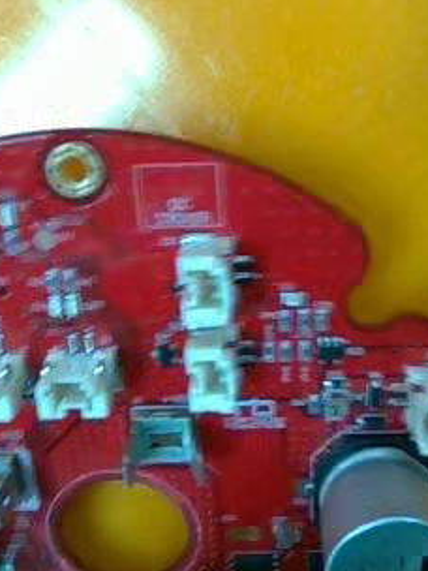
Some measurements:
What's the z-distance of the round red circuit board at [132, 307] from the camera (meters)? Leave out the unit.
0.091
distance from camera to the surface at [122, 233] (meters)? Leave out the unit.
0.089
From where this photo was taken, how far away is the surface at [61, 299] (meters)? Leave out the unit.
0.092
distance from camera to the surface at [340, 15] (meters)? Leave out the unit.
0.092
From this vantage point, how far off is the surface at [348, 209] (meters)? Leave out the unit.
0.096
How far off is the surface at [128, 305] from whoever took this picture (meters)? Leave out the unit.
0.091
From where this photo was taken, how far away is the surface at [378, 385] (meters)? Leave out the unit.
0.093
Tell me the distance between the round red circuit board at [132, 307] and the surface at [61, 299]. [meters] Leave out the unit.
0.009
